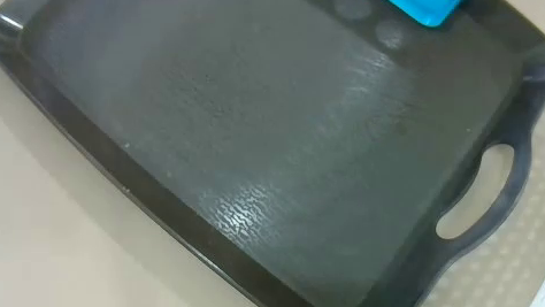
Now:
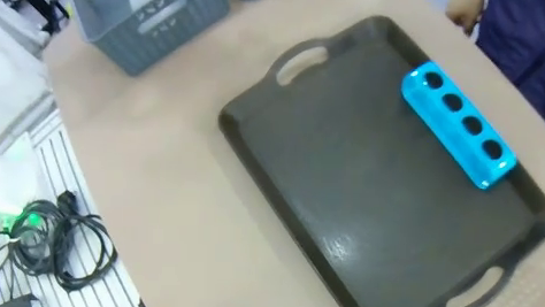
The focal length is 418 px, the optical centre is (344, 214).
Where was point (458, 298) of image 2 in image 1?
[452, 214]
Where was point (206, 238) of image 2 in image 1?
out of view
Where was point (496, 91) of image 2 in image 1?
out of view
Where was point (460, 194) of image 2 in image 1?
[400, 44]
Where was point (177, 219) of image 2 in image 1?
out of view
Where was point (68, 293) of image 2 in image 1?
out of view
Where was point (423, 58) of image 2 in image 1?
out of view
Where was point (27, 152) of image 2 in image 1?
out of view
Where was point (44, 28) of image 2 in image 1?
out of view
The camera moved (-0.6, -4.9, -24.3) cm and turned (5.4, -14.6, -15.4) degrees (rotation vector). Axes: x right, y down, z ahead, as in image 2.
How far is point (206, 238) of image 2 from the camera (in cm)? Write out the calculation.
In image 1: out of view, so can't triangulate
Depth by eye ≈ 52.9 cm
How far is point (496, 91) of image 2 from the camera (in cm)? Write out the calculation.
In image 1: out of view, so can't triangulate
Depth by eye ≈ 55.3 cm
